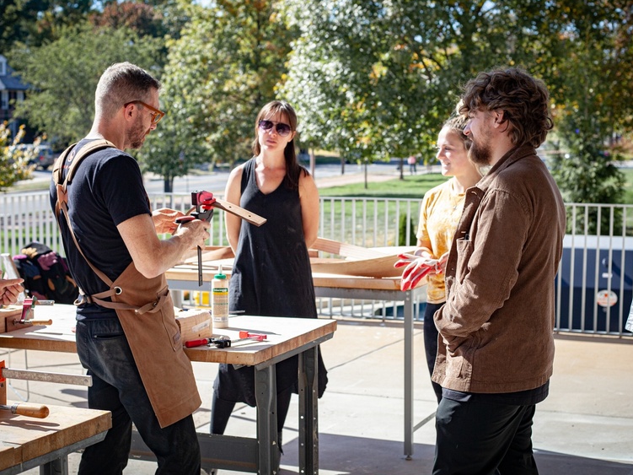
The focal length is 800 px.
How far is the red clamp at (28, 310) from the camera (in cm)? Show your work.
Opposite edges: (31, 297), (24, 323)
Physical size ≈ 13.1 cm
Size in the image = sqrt((31 - 24)^2 + (323 - 297)^2) = 27 px
Depth = focal length * physical size / size in the image = 800 * 13.1 / 27 = 388.1 cm
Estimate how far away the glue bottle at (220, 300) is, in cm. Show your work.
Opposite edges: (220, 265), (221, 328)
Physical size ≈ 29.0 cm
Size in the image = sqrt((221 - 220)^2 + (328 - 265)^2) = 63 px
Depth = focal length * physical size / size in the image = 800 * 29.0 / 63 = 368.3 cm
